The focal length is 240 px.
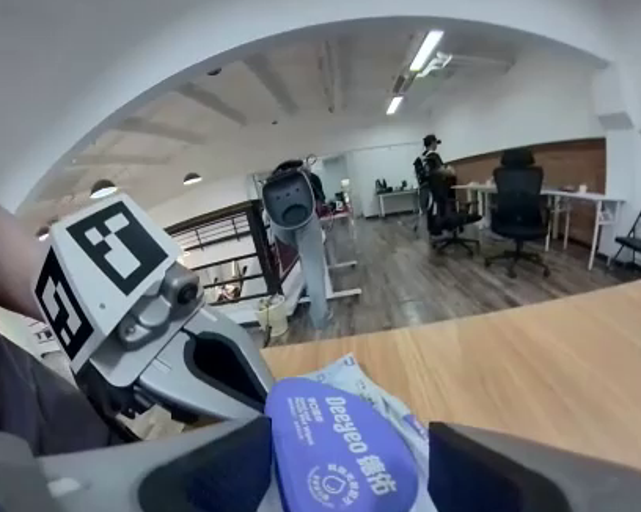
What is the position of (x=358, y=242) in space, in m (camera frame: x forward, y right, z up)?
(4.139, 0.668, 0.243)

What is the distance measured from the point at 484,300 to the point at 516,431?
6.045 feet

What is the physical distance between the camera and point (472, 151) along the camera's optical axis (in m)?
4.274

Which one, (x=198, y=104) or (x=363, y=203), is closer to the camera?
(x=198, y=104)

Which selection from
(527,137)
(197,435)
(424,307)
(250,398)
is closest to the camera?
(197,435)

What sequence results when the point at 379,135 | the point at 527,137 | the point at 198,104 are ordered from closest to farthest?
the point at 527,137 → the point at 198,104 → the point at 379,135

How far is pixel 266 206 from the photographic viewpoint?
1.554 m

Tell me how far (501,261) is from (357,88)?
505.8cm

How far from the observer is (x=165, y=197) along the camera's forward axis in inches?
244.90

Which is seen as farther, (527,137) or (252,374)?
(527,137)

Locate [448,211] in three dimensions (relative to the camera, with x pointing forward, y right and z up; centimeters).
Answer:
(259.4, 149.6, 58.0)

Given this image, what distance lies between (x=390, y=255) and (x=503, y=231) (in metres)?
1.469

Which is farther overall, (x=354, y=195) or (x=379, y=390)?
(x=354, y=195)

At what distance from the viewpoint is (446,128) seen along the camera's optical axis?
16.540ft

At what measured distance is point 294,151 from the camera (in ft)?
20.379

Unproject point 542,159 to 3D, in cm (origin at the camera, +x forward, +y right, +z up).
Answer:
(255.9, 313.4, 159.5)

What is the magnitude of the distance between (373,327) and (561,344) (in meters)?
1.472

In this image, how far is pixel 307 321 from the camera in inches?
73.47

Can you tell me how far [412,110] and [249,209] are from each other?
598.3cm

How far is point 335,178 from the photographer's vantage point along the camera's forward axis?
6.268 m

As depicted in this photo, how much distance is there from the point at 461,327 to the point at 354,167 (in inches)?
252.77

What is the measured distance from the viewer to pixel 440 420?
12.9 cm

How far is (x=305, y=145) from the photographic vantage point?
243.02 inches
